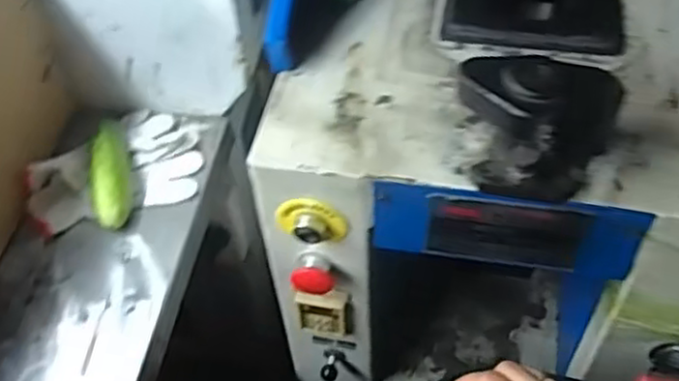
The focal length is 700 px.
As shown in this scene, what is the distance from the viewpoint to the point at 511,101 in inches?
18.90

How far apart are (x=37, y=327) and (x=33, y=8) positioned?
1.042 feet

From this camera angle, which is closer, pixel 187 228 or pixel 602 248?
pixel 602 248

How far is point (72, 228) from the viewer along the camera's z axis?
72.0 cm

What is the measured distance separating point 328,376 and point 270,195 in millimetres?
266

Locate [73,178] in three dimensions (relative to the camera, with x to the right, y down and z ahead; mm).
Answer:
(-281, -13, 737)

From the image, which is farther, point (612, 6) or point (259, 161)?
point (612, 6)

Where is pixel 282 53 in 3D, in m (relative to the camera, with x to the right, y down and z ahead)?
(-0.049, -0.118, 0.605)

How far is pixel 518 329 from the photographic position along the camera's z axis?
0.88 meters

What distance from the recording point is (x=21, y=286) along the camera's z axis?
2.227ft

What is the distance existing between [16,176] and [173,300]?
20.6cm

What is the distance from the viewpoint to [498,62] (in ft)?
1.62

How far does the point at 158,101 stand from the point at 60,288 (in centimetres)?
25.2

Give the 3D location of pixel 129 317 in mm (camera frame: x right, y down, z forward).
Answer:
(-197, 119, 654)

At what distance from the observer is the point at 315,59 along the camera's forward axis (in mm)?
616

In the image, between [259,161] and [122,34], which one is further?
[122,34]

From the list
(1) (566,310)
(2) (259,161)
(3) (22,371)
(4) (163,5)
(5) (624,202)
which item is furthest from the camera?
(1) (566,310)

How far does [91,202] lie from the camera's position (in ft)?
2.37

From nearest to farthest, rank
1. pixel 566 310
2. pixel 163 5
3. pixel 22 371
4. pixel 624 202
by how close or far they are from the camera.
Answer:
pixel 624 202 < pixel 22 371 < pixel 163 5 < pixel 566 310

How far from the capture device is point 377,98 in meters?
0.58

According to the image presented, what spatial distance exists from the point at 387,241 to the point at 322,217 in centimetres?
6.1

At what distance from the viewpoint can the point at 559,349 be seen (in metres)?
0.84

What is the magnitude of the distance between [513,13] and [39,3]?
0.47 meters
